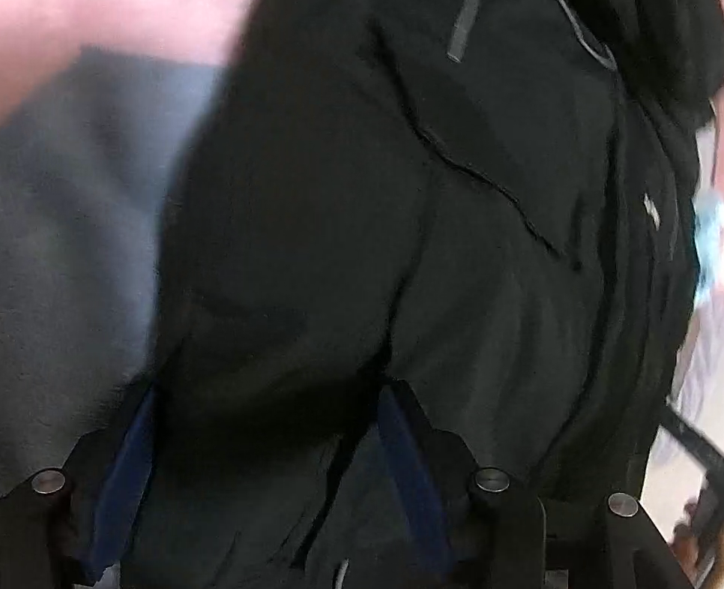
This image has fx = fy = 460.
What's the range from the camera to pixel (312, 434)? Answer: The z-distance from the camera to pixel (312, 434) is 13.0 centimeters.
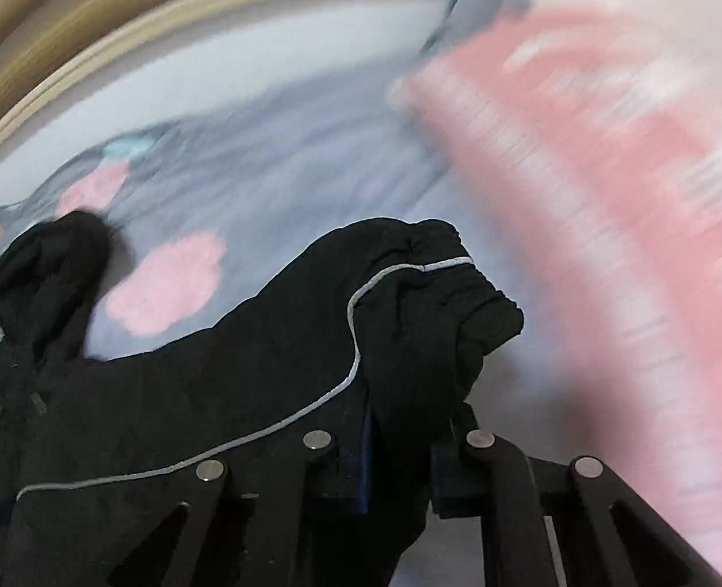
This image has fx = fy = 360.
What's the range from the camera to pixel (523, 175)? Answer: The z-distance from the camera to pixel (523, 175) is 23.6 centimeters.
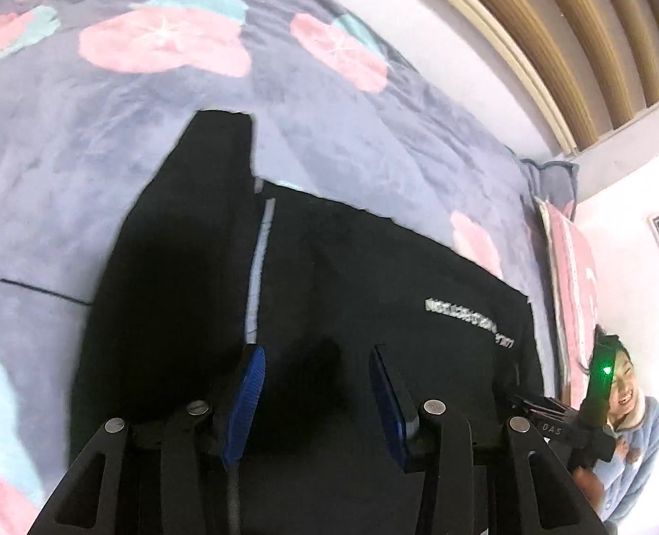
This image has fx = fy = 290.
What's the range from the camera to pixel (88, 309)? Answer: The z-distance from the camera to pixel (88, 309) is 12.7 centimeters.
